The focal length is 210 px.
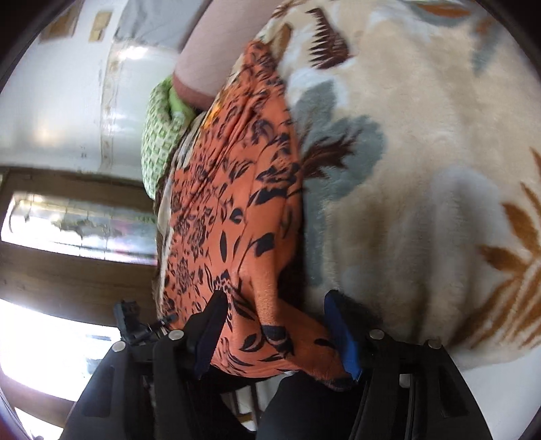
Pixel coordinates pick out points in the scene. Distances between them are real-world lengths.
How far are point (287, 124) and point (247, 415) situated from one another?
111.9 centimetres

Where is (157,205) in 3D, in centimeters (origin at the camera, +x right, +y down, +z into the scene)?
(-52.4, -14.9, 82.0)

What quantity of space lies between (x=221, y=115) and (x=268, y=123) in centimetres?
23.6

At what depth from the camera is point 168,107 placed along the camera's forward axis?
0.63m

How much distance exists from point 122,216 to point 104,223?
14.2 cm

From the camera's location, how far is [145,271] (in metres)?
1.10

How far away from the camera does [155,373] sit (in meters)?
0.05

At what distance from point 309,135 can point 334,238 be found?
0.07m

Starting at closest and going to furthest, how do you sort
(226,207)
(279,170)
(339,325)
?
(339,325) < (279,170) < (226,207)

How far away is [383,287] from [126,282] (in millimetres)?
1338

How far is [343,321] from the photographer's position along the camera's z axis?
0.08 metres

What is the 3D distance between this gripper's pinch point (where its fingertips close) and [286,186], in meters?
0.07

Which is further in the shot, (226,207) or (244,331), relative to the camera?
(226,207)

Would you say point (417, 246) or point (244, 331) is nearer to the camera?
point (417, 246)

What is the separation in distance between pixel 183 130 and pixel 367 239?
0.76 meters

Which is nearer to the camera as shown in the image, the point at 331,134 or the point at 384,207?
the point at 384,207

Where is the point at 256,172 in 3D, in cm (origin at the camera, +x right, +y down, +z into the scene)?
(-1.4, -5.4, 16.4)

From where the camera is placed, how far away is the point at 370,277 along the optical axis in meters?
0.09

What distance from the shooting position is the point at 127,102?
2.386ft

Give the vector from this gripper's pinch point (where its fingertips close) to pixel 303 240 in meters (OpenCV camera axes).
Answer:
(0.017, -0.036, 0.002)

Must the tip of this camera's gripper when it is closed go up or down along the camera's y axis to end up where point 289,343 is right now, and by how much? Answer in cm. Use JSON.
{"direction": "down", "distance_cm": 1.8}

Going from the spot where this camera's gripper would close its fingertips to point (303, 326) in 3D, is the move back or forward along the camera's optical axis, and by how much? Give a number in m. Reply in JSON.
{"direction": "back", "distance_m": 0.024}

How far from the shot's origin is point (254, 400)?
0.64 meters

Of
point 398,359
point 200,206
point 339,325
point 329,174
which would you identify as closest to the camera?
point 398,359

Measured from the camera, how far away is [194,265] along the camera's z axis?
309mm

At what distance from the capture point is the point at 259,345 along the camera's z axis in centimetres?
11.8

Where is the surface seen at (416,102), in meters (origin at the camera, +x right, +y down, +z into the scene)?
(0.070, -0.067, 0.068)
